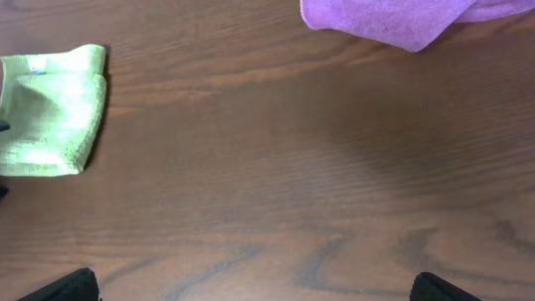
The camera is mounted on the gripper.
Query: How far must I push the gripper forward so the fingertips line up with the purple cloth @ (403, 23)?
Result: approx. 9.9 inches
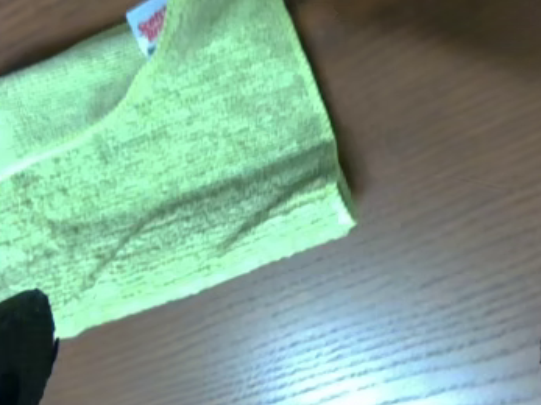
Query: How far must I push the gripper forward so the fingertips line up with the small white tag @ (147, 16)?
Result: approx. 5.6 inches
